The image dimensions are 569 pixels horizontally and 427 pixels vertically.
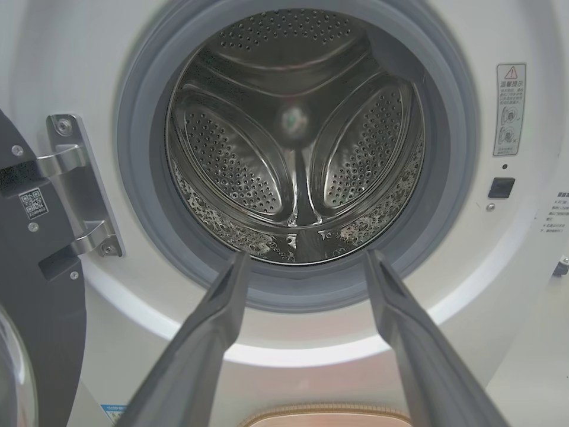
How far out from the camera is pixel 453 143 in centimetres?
23.8

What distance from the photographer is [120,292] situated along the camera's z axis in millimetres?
309

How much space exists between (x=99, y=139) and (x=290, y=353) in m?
0.305

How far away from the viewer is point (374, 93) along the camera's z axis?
0.503 meters

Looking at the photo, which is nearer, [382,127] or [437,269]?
[437,269]

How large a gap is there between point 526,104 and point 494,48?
0.187 ft

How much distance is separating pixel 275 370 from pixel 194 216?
211mm

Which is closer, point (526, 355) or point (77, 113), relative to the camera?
point (77, 113)

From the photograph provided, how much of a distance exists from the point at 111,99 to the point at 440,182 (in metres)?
0.289

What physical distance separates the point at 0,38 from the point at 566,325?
1.097 meters

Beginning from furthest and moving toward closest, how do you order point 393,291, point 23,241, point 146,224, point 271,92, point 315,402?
1. point 271,92
2. point 315,402
3. point 146,224
4. point 23,241
5. point 393,291

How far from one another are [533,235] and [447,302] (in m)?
0.113

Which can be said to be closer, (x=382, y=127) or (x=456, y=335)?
(x=456, y=335)

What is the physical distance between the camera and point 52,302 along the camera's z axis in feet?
0.737

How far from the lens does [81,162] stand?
242mm

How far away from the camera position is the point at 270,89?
0.490 m

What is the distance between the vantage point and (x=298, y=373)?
14.15 inches

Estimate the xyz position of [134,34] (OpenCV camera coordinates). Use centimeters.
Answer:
(-10.7, -12.7, 20.4)

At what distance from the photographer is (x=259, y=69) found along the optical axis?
47.2 cm

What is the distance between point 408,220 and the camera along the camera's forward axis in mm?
308

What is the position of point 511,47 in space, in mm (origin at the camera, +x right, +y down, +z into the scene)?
(173, -127, 202)

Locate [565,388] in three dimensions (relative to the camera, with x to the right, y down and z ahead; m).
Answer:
(0.559, 0.351, 0.523)

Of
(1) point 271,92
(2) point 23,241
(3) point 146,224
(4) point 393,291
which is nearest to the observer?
(4) point 393,291
